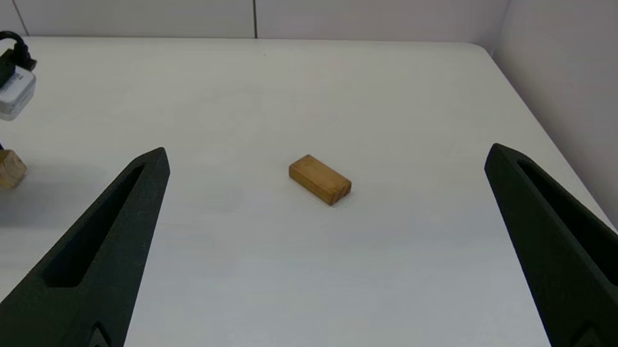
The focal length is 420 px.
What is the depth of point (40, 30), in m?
0.671
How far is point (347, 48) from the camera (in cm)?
65.5
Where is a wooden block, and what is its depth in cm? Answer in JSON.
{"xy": [316, 177], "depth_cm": 39.9}
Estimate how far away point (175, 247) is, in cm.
36.2
